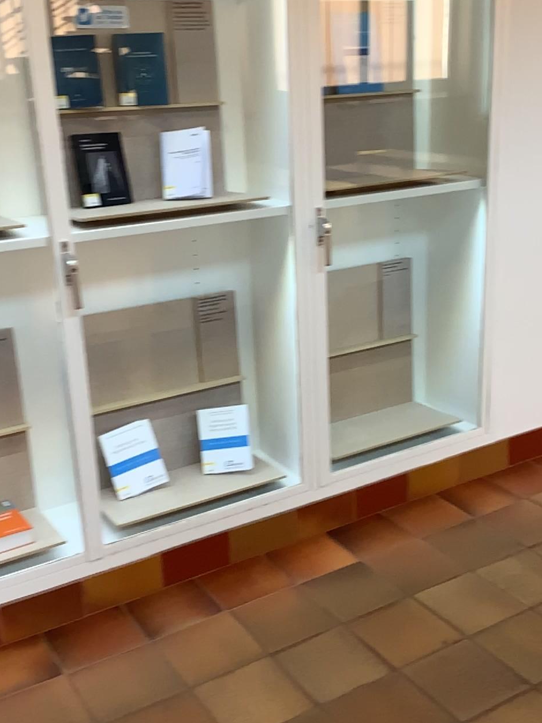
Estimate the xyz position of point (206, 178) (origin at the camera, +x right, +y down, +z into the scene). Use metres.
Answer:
(-0.21, -0.60, 3.01)

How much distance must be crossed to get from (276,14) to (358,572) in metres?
1.76

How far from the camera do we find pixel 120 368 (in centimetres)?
309

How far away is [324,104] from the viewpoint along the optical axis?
3233 millimetres

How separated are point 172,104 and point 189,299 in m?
0.66

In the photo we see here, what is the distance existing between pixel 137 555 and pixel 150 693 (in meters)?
0.52

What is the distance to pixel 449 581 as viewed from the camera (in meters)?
2.87

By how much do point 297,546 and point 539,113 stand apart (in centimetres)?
178

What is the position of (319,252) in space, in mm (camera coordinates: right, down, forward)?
(159, -360, 3010)

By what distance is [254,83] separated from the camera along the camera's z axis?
2.97m

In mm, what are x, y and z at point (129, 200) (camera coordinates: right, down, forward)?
(-433, -493, 2808)

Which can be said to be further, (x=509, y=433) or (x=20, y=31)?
(x=509, y=433)

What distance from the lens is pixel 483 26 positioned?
309cm

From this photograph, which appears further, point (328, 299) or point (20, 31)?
point (328, 299)

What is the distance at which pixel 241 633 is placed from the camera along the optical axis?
8.80ft

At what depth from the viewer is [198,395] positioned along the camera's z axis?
3.26m

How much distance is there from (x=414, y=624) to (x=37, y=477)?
4.15 feet

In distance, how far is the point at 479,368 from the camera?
3468 mm

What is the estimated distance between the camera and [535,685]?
240cm

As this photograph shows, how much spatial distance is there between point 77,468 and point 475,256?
161 centimetres
